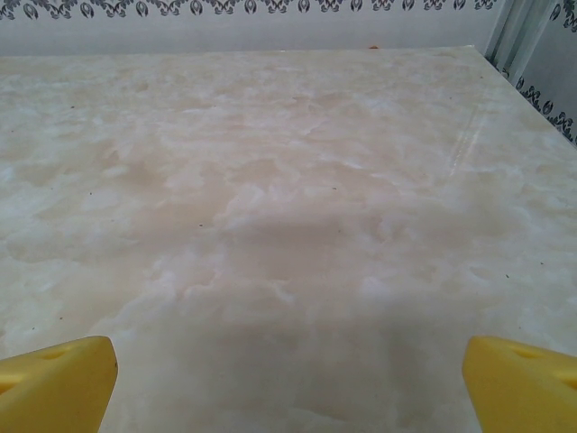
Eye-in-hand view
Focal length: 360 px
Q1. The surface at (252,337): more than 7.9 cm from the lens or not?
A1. Yes

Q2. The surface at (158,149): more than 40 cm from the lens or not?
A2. No

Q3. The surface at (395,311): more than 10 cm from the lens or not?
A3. Yes

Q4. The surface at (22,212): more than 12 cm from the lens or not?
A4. Yes

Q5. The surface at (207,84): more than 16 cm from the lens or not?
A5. Yes

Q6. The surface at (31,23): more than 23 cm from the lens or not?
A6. Yes

